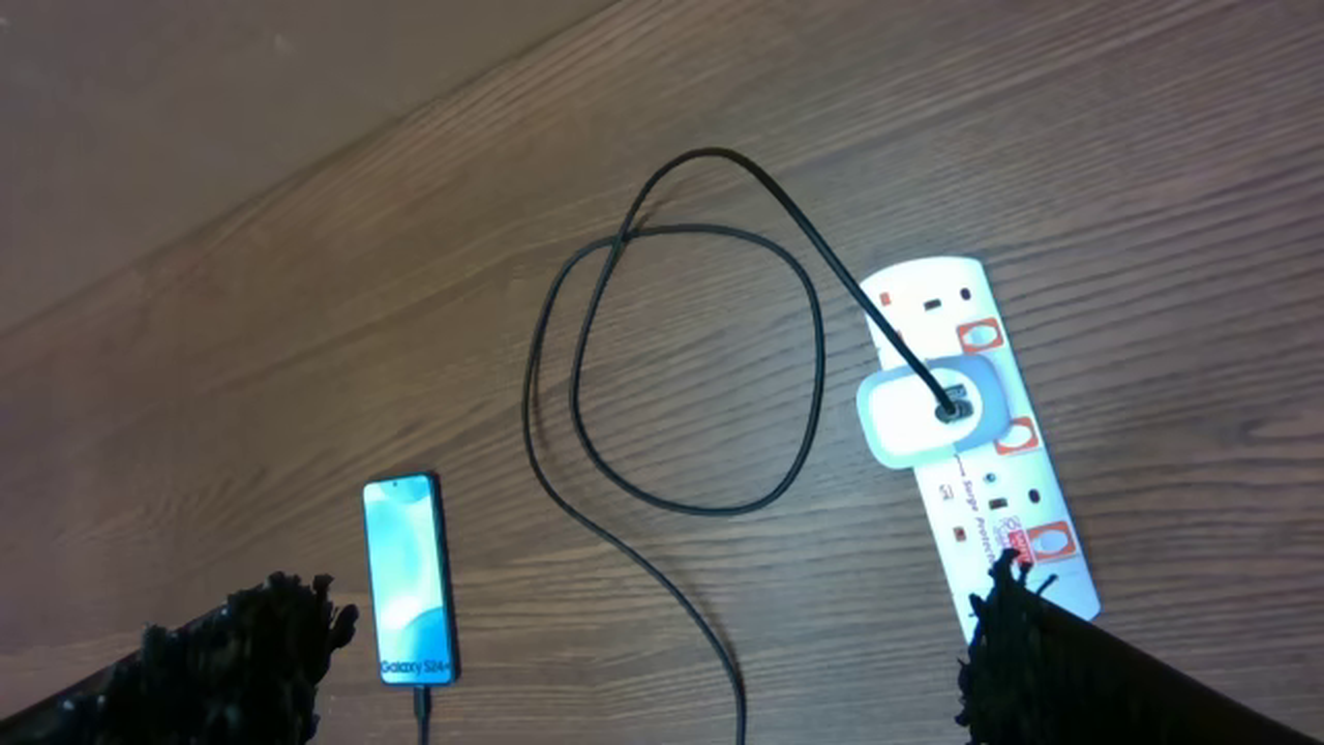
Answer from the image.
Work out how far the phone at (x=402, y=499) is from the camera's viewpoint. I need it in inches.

about 20.8 inches

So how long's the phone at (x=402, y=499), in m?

about 0.157 meters

